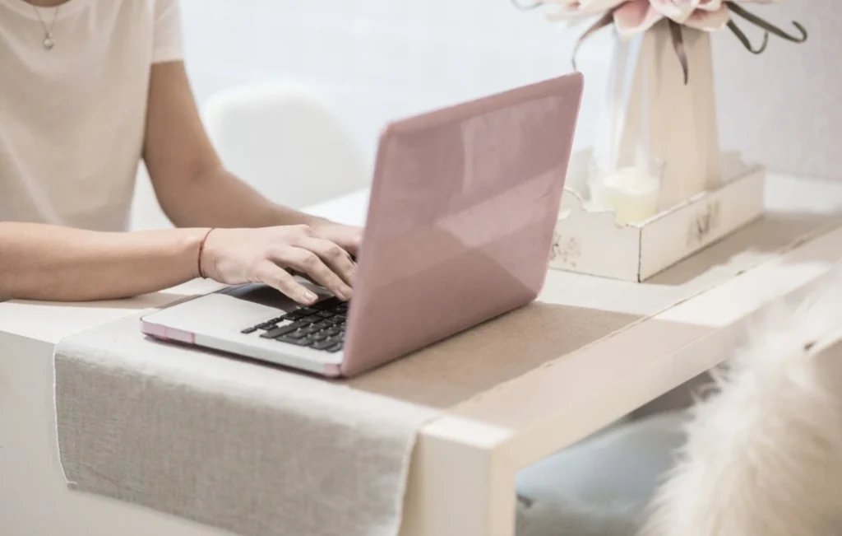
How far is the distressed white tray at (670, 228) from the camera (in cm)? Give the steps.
Edge pixels: (552, 245), (763, 199)
Real span: about 20.6 cm
Span in the image = sqrt((763 - 552)^2 + (245 - 199)^2) = 216 px
Focal length: about 2520 px
Distance = focal length * real span / span in the image = 2520 * 20.6 / 216 = 240.3 cm
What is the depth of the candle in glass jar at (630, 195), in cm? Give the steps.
Edge pixels: (593, 201), (658, 201)
Real span: about 6.4 cm
Span in the image = 658 - 593 = 65 px
Distance = focal length * real span / span in the image = 2520 * 6.4 / 65 = 248.1 cm
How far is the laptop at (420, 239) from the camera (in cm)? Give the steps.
Edge pixels: (141, 328), (571, 150)
Real span: about 39.0 cm
Span in the image = sqrt((571 - 141)^2 + (328 - 150)^2) = 465 px
Distance = focal length * real span / span in the image = 2520 * 39.0 / 465 = 211.4 cm
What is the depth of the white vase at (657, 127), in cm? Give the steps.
Edge pixels: (659, 21), (659, 211)
Real span: about 18.9 cm
Span in the image = 211 - 21 = 190 px
Distance = focal length * real span / span in the image = 2520 * 18.9 / 190 = 250.7 cm
